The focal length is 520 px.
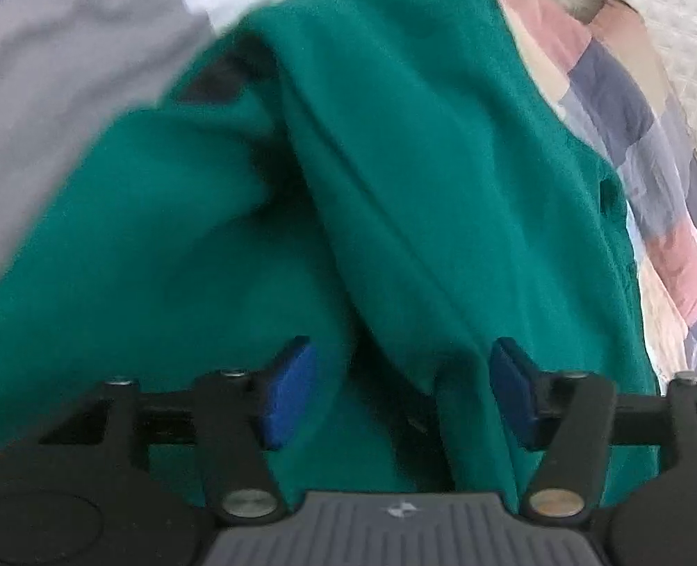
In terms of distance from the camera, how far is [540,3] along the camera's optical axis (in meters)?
0.657

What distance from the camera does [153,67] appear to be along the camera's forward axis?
7.83 inches

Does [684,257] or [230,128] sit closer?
[230,128]

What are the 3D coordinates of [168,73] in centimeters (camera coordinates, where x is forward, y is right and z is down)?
(20.4, -8.0, -8.7)

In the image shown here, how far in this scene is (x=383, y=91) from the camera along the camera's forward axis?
180 mm

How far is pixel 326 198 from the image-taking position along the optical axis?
170 mm

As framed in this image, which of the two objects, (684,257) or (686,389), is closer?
(686,389)

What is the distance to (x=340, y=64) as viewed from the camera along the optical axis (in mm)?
179

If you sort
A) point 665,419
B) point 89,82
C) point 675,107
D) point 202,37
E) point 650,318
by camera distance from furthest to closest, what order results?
point 675,107 > point 650,318 > point 202,37 > point 89,82 > point 665,419

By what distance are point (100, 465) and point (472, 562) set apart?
0.052 m

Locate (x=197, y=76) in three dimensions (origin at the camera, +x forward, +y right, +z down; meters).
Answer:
(0.185, -0.059, -0.077)

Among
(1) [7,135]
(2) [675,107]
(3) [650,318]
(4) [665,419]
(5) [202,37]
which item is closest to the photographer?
(4) [665,419]

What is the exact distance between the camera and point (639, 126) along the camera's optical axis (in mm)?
702

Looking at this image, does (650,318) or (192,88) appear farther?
(650,318)

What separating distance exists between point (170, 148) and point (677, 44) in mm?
1088

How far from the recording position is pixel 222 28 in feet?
0.770

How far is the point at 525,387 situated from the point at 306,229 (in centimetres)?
10.2

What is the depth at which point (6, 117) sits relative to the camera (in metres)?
0.145

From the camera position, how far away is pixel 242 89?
18.2 centimetres

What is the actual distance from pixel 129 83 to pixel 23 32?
51mm

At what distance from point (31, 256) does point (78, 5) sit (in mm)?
116

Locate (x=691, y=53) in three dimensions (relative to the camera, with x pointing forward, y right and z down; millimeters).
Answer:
(840, 707, -465)

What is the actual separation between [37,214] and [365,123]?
0.117 m
